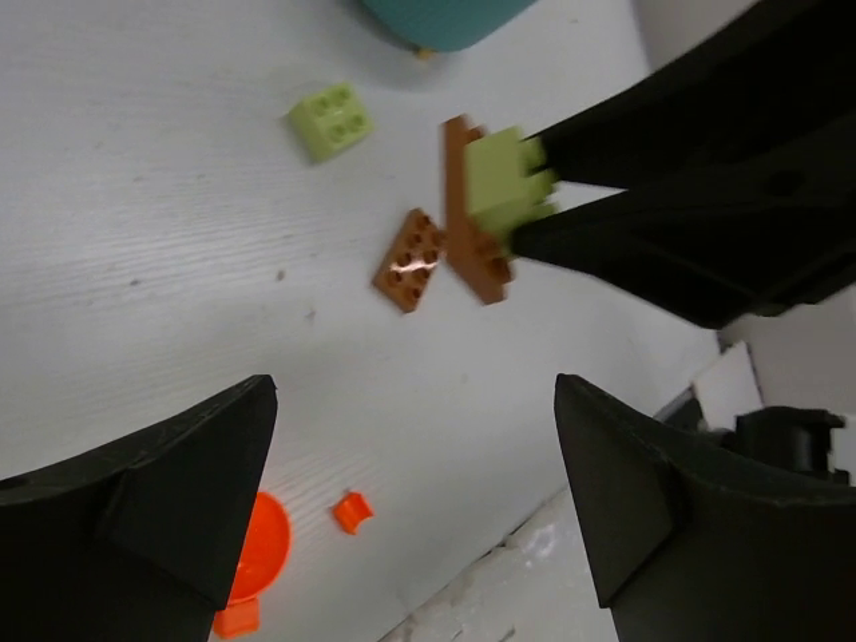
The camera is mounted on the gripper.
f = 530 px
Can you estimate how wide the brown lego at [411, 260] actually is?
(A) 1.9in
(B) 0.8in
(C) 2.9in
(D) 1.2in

D

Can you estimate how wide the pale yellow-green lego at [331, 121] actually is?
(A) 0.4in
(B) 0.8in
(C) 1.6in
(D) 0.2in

C

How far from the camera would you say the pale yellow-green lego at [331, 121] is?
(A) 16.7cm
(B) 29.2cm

B

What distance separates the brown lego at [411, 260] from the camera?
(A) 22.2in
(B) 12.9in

B

